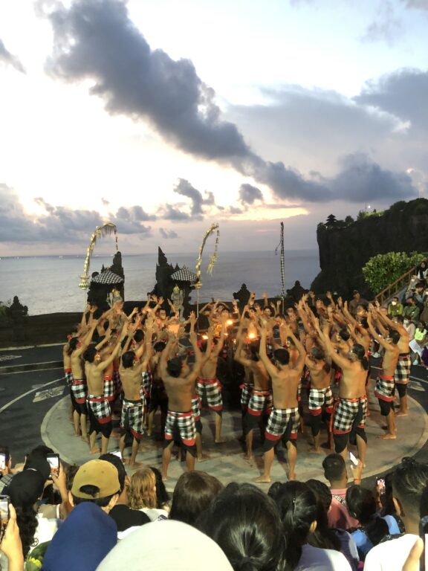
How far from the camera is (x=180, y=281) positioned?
2289cm

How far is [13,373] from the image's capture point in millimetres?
14039

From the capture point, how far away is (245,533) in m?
1.98

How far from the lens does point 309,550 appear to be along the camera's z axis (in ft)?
9.13

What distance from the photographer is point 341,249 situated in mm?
66188

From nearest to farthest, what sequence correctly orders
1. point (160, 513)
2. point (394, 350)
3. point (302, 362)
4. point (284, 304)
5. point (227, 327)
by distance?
point (160, 513) → point (302, 362) → point (394, 350) → point (227, 327) → point (284, 304)

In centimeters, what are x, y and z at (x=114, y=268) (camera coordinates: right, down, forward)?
(-635, -112, 2709)

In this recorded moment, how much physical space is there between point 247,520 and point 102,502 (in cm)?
164

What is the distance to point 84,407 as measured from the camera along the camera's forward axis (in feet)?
28.8

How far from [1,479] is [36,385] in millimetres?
9127

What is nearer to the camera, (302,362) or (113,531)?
(113,531)

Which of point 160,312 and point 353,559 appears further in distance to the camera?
point 160,312

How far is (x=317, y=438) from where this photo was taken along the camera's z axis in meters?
8.05

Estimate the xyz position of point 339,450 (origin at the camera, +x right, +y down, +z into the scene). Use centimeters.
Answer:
(213, 279, 719)

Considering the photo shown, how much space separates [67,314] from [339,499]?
1897 cm

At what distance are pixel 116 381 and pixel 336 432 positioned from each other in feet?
15.6

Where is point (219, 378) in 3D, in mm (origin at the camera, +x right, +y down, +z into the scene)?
(141, 2345, 10734)

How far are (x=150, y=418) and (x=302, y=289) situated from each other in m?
15.0

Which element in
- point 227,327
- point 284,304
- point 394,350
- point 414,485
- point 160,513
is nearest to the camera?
point 414,485

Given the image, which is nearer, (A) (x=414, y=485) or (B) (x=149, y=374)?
(A) (x=414, y=485)

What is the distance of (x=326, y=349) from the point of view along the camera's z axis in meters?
7.53

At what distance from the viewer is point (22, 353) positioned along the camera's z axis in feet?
56.5

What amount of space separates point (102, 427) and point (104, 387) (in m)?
0.95
